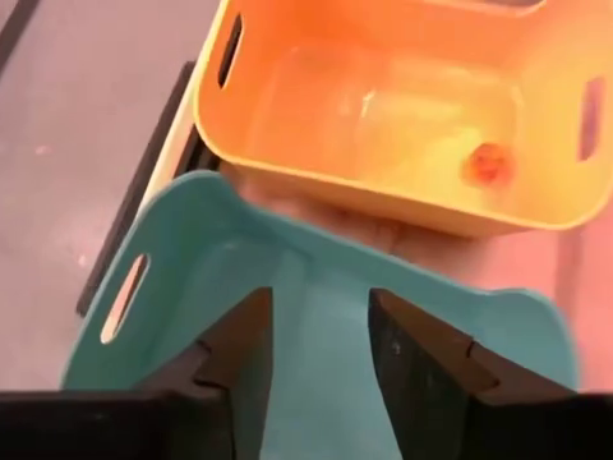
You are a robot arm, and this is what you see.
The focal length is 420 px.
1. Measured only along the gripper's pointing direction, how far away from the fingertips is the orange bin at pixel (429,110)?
19.6 cm ahead.
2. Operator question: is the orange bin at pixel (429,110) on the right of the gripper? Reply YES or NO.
YES
